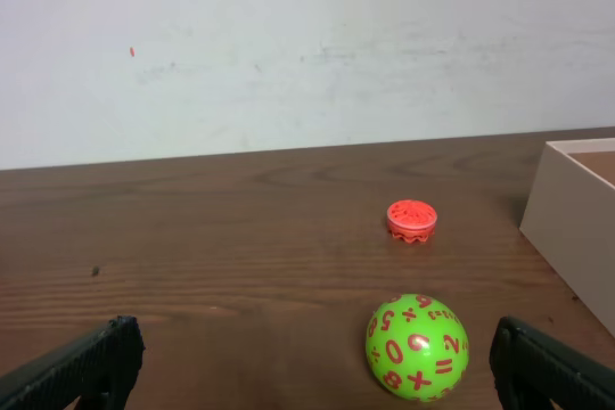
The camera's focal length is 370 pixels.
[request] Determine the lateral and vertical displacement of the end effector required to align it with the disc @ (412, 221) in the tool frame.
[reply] Right by 10.6 cm / down by 11.1 cm.
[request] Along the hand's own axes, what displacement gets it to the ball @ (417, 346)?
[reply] Right by 6.2 cm / down by 9.5 cm / forward by 8.5 cm.
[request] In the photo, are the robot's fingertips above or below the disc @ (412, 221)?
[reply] Below.
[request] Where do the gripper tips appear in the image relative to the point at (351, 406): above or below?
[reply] Above.
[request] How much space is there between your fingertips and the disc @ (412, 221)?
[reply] 30.8 cm.
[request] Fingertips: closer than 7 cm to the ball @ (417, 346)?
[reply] No.
